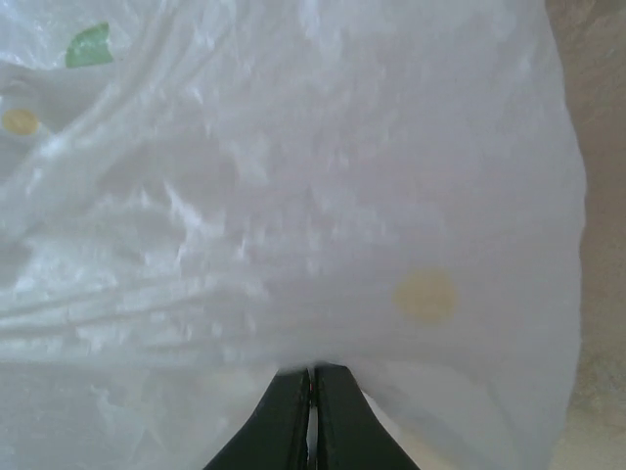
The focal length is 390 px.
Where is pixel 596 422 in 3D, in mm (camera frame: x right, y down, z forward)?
(154, 103, 207)

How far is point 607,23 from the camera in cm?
25.5

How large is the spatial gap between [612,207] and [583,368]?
3.78 inches

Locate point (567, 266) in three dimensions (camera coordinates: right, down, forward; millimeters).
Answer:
(174, 23, 259)

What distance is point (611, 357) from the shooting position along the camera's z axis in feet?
0.686

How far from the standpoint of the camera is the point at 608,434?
20.2cm

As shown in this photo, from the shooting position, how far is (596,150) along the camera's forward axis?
0.241 metres

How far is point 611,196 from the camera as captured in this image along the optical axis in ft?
0.749

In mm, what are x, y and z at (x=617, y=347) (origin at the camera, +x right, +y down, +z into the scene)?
(168, 62, 209)

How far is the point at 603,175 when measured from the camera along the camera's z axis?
9.22 inches

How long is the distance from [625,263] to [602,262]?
1.1cm

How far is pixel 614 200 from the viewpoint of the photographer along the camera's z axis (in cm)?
22.7

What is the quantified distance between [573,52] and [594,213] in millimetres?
120

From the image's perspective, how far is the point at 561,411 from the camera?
22.3cm

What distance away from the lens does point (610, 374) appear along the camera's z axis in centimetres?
20.8
